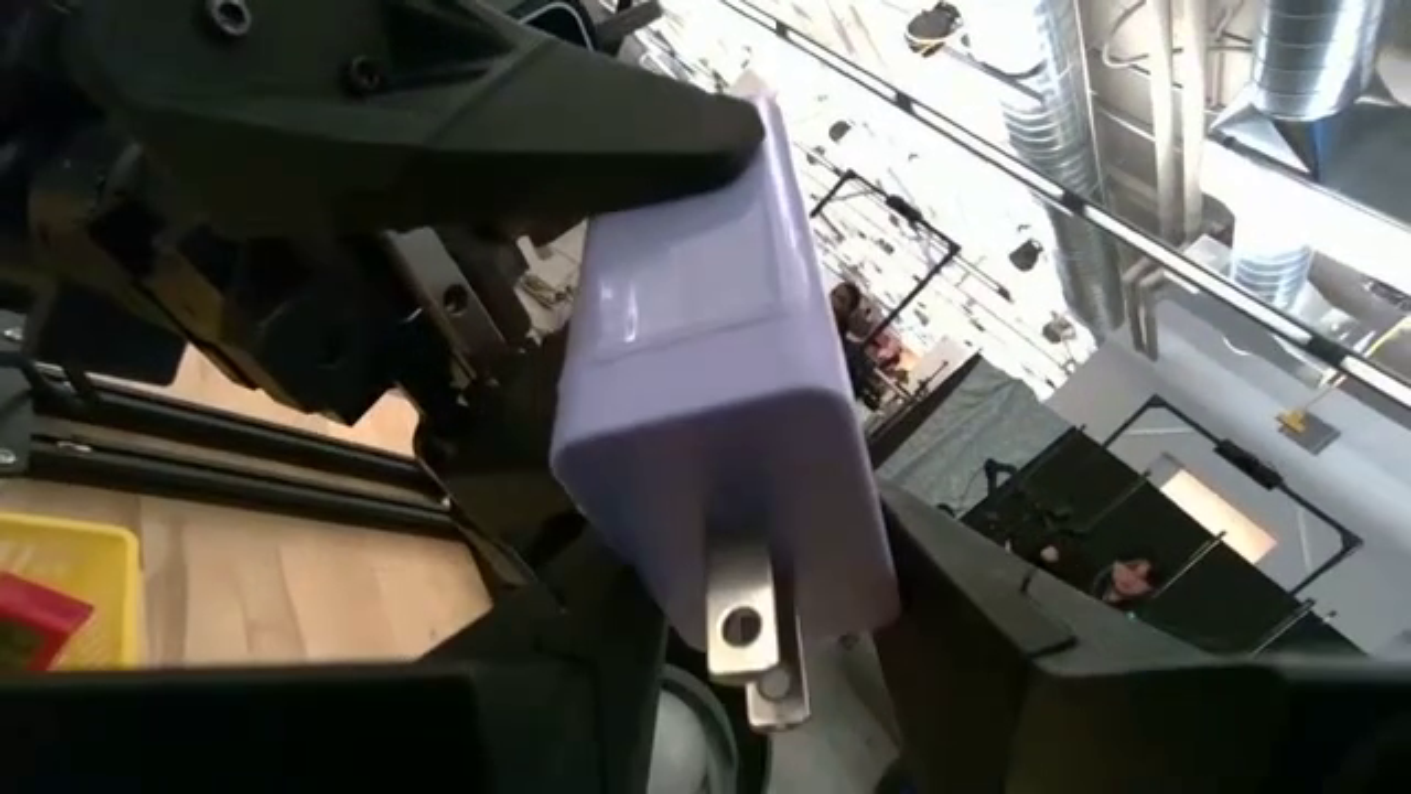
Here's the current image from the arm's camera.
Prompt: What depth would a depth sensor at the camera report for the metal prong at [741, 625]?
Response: Approx. 2.9 inches.

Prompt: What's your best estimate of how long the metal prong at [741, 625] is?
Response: Approx. 0.6 inches.

